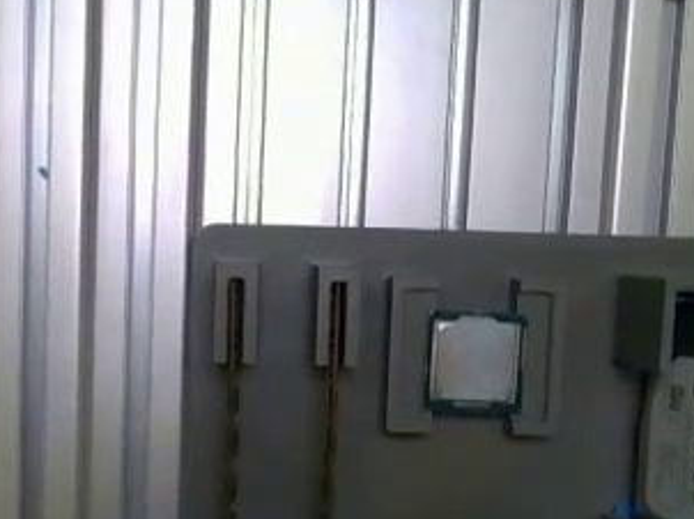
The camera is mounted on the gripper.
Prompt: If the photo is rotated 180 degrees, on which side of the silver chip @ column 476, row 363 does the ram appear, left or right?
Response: right

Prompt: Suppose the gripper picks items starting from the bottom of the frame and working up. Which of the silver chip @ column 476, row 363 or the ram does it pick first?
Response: the ram

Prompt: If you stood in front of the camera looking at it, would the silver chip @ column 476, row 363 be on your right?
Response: no

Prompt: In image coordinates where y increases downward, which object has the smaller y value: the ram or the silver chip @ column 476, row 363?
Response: the silver chip

